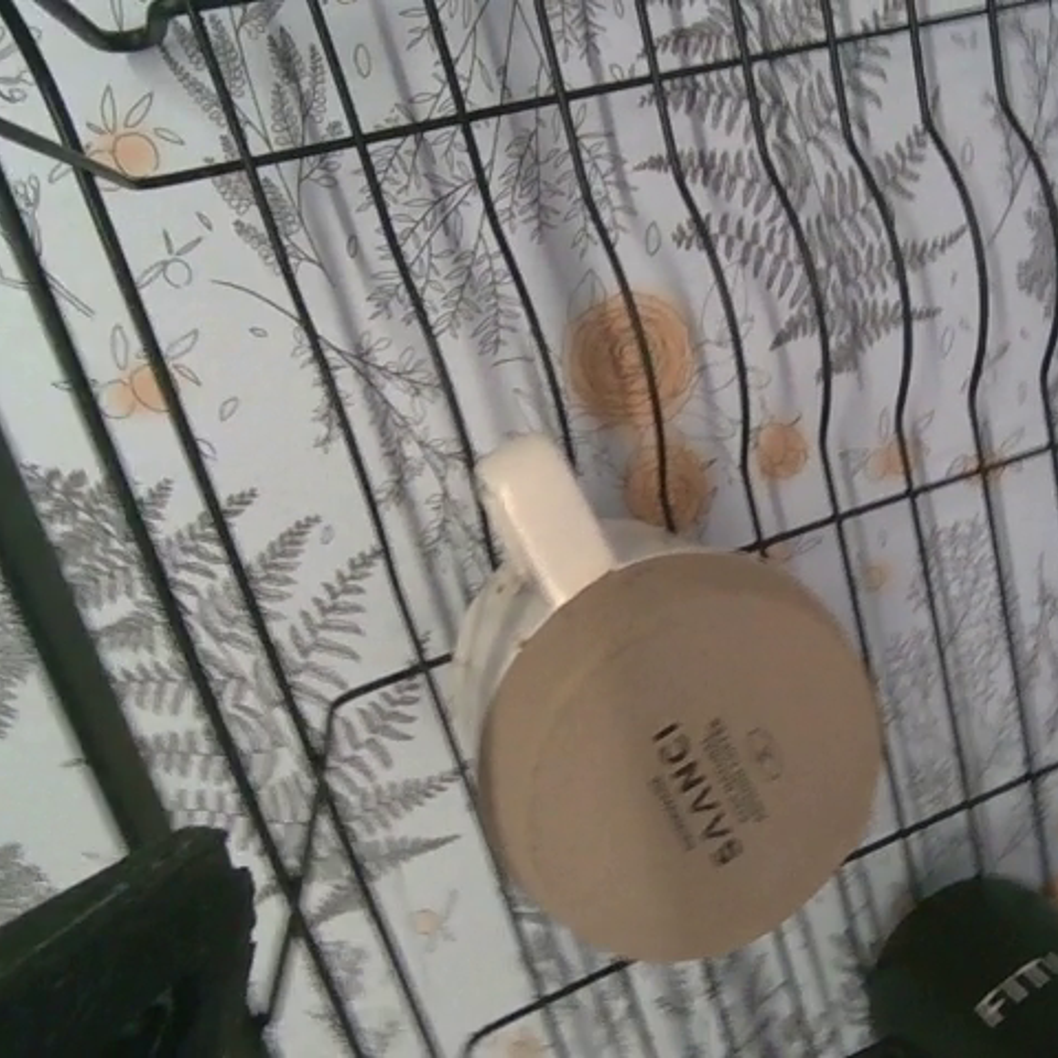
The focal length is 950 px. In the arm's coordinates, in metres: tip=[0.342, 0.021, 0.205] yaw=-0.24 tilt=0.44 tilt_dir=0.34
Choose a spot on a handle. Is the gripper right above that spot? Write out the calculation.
Handle: at (543, 519)
Spot straight below the gripper: (446, 529)
Gap right in the picture ≈ 0.011 m
Gap up in the picture ≈ 0.016 m
Picture right, in the arm's axes = (cos(yaw), sin(yaw)) = (cos(-0.24), sin(-0.24)) = (0.971, -0.238)
Picture up, in the arm's axes = (-sin(yaw), cos(yaw)) = (0.238, 0.971)
Move = gap right × picture right + gap up × picture up = 0.011 × (0.971, -0.238) + 0.016 × (0.238, 0.971) = (0.014, 0.013) m
New position = tip + move = (0.342, 0.021) + (0.014, 0.013) = (0.356, 0.034) m
Distance to move = √(0.014² + 0.013²) = 0.019 m
Lined up (within 0.02 m)? 0.019 < 0.02, so yes
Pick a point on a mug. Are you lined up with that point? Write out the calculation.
Mug: at (666, 699)
Spot straight below the gripper: (446, 529)
Gap right in the picture ≈ 0.031 m
Gap up in the picture ≈ -0.020 m
Picture right, in the arm's axes = (cos(yaw), sin(yaw)) = (cos(-0.24), sin(-0.24)) = (0.971, -0.238)
Picture up, in the arm's axes = (-sin(yaw), cos(yaw)) = (0.238, 0.971)
Move = gap right × picture right + gap up × picture up = 0.031 × (0.971, -0.238) + (-0.020) × (0.238, 0.971) = (0.025, -0.027) m
New position = tip + move = (0.342, 0.021) + (0.025, -0.027) = (0.367, -0.006) m
Distance to move = √(0.025² + (-0.027)²) = 0.037 m
Lined up (within 0.02 m)? 0.037 ≥ 0.02, so no
